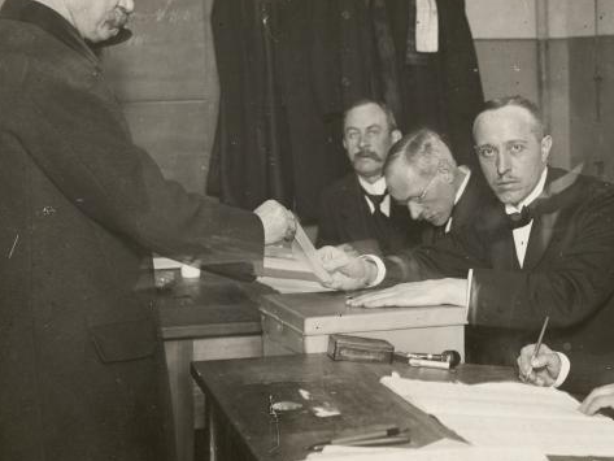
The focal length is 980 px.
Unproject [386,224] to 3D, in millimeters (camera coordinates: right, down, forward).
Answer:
(312, -26, 3849)

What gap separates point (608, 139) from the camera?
466cm

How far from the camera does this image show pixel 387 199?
3.91m

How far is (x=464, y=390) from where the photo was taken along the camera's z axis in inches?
81.1

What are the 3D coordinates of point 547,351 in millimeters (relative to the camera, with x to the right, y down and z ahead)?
(534, 268, 2172)

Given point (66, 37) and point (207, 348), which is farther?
point (207, 348)

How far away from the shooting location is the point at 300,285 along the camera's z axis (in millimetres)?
2857

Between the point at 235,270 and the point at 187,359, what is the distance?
1.02 metres

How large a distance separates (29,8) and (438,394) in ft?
3.83

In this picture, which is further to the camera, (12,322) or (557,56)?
(557,56)

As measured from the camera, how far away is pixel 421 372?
2.26 m

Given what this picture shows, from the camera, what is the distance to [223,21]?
453 centimetres

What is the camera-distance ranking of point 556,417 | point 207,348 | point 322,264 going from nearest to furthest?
point 556,417 → point 322,264 → point 207,348

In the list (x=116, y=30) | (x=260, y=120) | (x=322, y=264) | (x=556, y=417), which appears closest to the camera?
(x=556, y=417)

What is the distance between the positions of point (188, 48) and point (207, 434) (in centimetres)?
263

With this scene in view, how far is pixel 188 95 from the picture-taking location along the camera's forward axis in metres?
4.64

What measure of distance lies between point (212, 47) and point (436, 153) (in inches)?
68.8

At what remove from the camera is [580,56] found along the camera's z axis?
4.81 meters

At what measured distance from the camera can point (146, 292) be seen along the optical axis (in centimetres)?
214

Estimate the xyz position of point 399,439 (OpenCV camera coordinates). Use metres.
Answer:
(0.16, 0.35, 1.68)

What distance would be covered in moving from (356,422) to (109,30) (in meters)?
1.05

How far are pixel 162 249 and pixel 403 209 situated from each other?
185 centimetres
